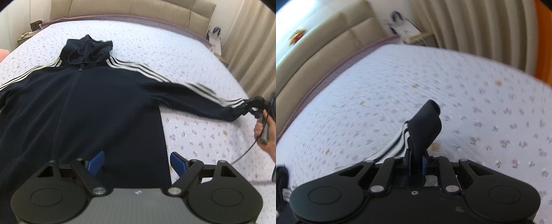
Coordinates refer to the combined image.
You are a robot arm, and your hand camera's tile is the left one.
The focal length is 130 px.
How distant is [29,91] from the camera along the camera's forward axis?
0.299 meters

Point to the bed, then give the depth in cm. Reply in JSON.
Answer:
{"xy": [172, 51], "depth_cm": 70.3}

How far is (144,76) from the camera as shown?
0.424 m

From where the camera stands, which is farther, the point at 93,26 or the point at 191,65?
the point at 93,26

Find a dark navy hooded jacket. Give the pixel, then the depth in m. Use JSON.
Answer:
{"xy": [96, 103], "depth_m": 0.330}

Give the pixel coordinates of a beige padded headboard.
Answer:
(138, 10)

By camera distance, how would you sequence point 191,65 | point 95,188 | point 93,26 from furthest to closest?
point 93,26 > point 191,65 > point 95,188

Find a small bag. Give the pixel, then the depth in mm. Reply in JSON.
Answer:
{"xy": [214, 37], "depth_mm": 1354}

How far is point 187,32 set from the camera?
112.4cm

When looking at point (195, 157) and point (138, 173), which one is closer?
point (138, 173)

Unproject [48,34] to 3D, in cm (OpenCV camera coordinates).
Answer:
(-69.1, -69.4, 63.1)

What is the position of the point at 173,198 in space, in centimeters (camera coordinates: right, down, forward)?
(1.8, 3.7, 5.5)

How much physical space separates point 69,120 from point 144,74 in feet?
0.957

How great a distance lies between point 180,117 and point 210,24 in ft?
6.208

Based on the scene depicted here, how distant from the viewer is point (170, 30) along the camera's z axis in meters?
1.114

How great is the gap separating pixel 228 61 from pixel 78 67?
1909 mm

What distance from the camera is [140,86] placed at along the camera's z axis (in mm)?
399

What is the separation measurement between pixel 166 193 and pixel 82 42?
642mm

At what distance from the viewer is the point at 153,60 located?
22.11 inches

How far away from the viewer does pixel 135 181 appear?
24.2 centimetres

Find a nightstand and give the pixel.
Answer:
(21, 41)

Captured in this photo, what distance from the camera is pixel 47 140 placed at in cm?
24.3
